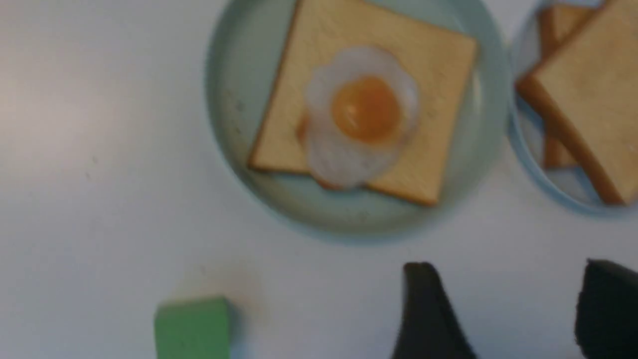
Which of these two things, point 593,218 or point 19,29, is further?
point 593,218

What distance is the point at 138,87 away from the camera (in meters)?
0.247

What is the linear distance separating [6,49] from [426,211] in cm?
24.4

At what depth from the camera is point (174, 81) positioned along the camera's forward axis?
25.2cm

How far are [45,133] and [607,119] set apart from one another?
1.082ft

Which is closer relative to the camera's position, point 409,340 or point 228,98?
point 409,340

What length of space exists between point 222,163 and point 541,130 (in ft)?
0.698

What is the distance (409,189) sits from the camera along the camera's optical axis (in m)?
0.263

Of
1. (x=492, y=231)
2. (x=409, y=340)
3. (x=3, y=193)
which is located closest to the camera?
(x=409, y=340)

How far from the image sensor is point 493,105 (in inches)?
11.50

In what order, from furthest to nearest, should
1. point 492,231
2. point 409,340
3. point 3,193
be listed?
point 492,231
point 3,193
point 409,340

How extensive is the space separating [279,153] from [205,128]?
0.155 ft

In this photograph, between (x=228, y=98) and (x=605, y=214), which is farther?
(x=605, y=214)

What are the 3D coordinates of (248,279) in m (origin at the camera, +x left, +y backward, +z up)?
(0.046, -0.261, -0.053)

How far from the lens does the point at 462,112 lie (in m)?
0.292

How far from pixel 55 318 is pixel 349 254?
162 mm

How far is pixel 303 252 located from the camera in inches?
10.65

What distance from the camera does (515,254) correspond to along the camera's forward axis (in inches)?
12.52

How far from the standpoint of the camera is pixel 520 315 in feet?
1.044

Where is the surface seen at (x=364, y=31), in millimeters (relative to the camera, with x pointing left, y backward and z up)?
(-20, -247, 85)

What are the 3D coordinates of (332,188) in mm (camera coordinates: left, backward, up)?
(-2, -256, 0)

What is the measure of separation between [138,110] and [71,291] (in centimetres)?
10.0

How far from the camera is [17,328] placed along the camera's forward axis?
226mm
